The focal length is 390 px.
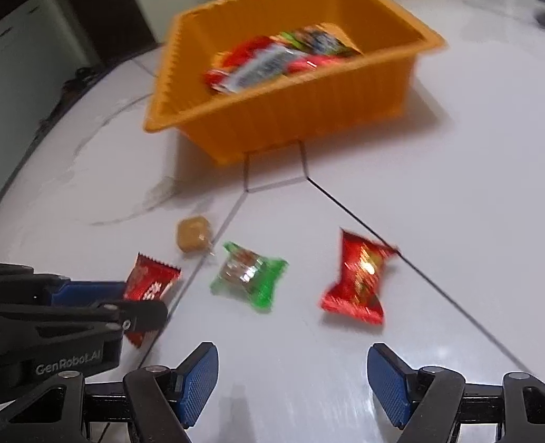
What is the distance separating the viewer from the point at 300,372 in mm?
190

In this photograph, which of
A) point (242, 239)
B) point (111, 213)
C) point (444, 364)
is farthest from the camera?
point (111, 213)

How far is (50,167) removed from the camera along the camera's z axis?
0.422 meters

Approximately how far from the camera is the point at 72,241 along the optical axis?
1.033 ft

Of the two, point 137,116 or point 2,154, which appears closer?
point 137,116

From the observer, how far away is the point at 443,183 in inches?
9.54

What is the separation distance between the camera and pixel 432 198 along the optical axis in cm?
23.7

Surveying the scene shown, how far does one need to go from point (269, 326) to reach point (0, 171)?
91.53 inches

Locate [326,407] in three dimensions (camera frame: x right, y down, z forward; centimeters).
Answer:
(2.6, 9.0, 17.5)

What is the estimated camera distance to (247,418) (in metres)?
0.181

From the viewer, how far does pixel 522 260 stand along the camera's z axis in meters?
0.191

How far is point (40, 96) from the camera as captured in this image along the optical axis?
89.60 inches

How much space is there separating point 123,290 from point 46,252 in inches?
5.80

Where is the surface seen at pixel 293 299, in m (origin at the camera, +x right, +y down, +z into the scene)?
(0.012, 0.044, 0.219)

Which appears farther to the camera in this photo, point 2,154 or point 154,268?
point 2,154

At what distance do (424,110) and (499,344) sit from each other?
0.654ft

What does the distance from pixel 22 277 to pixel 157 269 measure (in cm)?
8.5

